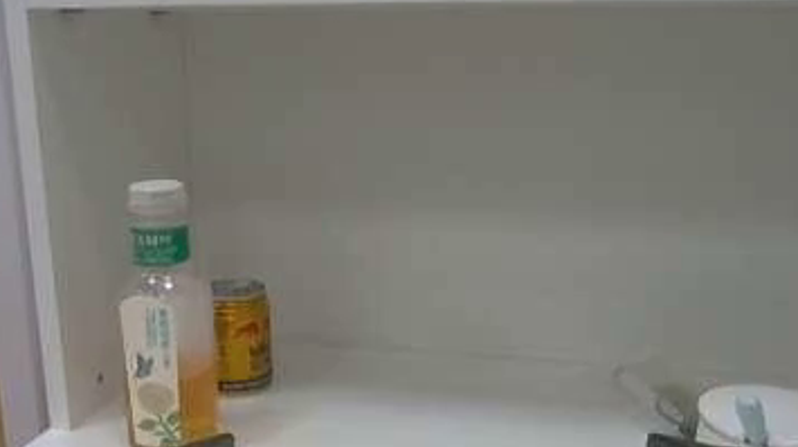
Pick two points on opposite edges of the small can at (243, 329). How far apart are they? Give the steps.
Physical span ~ 9.6 cm
Opposite edges: (240, 280), (247, 390)
Span in pixels = sqrt((247 - 240)**2 + (390 - 280)**2) = 110 px
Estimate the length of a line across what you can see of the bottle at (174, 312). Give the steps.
Physical span ~ 6.5 cm
Opposite edges: (119, 318), (211, 309)
Span in pixels = sqrt((211 - 119)**2 + (318 - 309)**2) = 92 px
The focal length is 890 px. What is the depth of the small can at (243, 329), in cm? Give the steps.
Depth = focal length * physical span / span in pixels = 890 * 9.6 / 110 = 77.7 cm
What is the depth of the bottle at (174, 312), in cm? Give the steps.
Depth = focal length * physical span / span in pixels = 890 * 6.5 / 92 = 62.9 cm
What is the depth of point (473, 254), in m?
0.843
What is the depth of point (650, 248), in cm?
80.2
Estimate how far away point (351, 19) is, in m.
0.810
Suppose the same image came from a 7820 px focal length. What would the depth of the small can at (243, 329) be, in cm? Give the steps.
Depth = focal length * physical span / span in pixels = 7820 * 9.6 / 110 = 682.5 cm
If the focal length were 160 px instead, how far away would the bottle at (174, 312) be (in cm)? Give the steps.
Depth = focal length * physical span / span in pixels = 160 * 6.5 / 92 = 11.3 cm
